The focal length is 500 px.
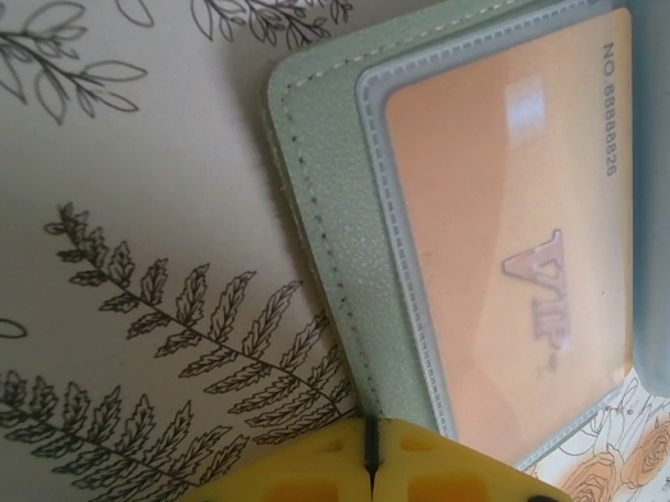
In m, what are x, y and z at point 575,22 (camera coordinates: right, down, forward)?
(0.043, -0.041, 0.086)

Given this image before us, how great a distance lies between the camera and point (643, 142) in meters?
0.11

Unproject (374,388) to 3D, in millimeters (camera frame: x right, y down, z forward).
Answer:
(7, 25, 89)

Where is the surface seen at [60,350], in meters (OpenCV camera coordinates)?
(-0.035, 0.013, 0.064)

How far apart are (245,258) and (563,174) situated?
6.3 centimetres

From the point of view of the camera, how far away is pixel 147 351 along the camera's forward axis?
7.0cm

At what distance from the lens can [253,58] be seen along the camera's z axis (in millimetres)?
66

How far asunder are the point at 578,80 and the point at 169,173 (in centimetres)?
7.4

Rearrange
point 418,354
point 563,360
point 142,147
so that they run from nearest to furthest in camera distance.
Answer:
point 142,147 → point 418,354 → point 563,360

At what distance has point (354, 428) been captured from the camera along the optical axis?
0.08 meters

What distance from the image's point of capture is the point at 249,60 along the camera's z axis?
0.07m

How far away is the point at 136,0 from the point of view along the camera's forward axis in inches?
2.30

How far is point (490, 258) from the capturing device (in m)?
0.09

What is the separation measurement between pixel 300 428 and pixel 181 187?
0.05 m

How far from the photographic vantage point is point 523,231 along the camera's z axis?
9.3cm

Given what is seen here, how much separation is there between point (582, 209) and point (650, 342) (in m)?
0.05

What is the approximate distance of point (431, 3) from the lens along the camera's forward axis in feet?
0.25

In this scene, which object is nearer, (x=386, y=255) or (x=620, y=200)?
(x=386, y=255)

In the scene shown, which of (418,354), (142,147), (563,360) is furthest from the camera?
(563,360)

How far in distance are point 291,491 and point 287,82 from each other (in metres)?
0.06

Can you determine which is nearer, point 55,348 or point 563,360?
point 55,348

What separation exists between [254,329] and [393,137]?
36 mm

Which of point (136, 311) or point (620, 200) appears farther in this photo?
point (620, 200)
